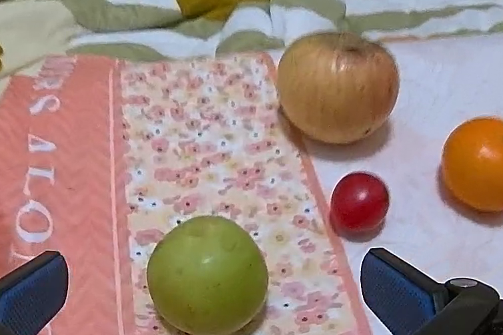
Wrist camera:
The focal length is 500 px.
<question>After img = np.fliplr(img), which side of the green apple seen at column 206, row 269 is the small red fruit seen at column 361, row 197 on, right or left?</question>
<answer>Left</answer>
<question>If the image is read out row by row starting from the top, is the small red fruit seen at column 361, row 197 reached after the green apple?</question>
<answer>No</answer>
<question>Which side should I shove the small red fruit seen at column 361, row 197 from, left or right, so it slides out of the frame across the more distant side edge?</question>
<answer>Right</answer>
